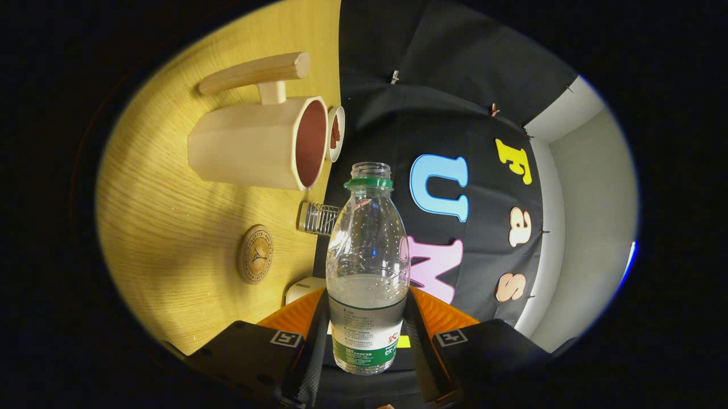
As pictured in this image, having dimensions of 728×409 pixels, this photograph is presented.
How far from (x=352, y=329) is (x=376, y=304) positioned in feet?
0.096

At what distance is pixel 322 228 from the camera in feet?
1.323

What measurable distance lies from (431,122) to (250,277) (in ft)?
3.406

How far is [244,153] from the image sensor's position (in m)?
0.094

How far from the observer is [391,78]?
80.1 centimetres

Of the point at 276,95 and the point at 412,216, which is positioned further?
the point at 412,216

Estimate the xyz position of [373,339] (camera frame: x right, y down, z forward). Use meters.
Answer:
(0.004, 0.100, 0.099)

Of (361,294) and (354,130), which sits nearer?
(361,294)

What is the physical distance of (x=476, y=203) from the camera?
30.87 inches

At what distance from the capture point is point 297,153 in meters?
0.143

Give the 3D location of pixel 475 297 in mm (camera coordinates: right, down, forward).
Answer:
(521, 477, 705)

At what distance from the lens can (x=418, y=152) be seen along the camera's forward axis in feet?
2.626

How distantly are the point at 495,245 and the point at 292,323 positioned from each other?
0.965 m

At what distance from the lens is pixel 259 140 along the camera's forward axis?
90mm

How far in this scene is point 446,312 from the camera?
9.0 cm

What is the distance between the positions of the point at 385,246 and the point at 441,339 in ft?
0.225

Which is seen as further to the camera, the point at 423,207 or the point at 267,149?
the point at 423,207

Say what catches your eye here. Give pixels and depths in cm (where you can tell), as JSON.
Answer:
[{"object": "small wire holder", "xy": [318, 219]}, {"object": "large wooden cup", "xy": [259, 149], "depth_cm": 9.3}, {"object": "clear plastic bottle", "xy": [367, 267]}, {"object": "wooden table", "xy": [170, 227]}, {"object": "round wooden coaster", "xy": [255, 254], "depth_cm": 21.8}, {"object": "small white dish", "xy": [335, 134], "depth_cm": 53.9}]
